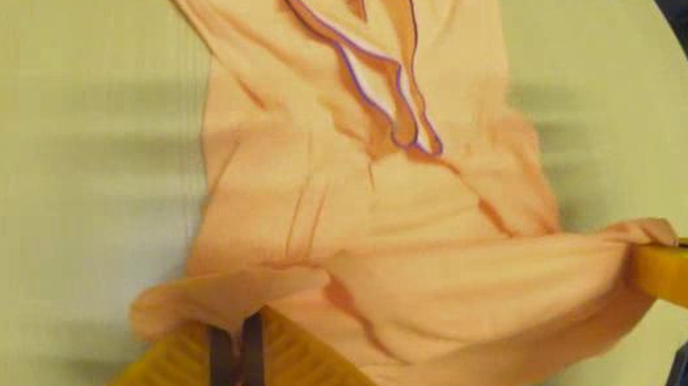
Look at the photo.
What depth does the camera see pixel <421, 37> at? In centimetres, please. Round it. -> It's roughly 30 centimetres from the lens.
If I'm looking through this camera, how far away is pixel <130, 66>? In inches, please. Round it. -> Its depth is about 10 inches.
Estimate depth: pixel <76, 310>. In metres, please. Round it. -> 0.20 metres or so.
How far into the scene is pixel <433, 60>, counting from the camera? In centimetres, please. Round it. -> I'd estimate 30 centimetres.
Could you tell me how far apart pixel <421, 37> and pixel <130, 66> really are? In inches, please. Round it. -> Around 9 inches.
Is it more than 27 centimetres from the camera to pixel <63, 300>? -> No.
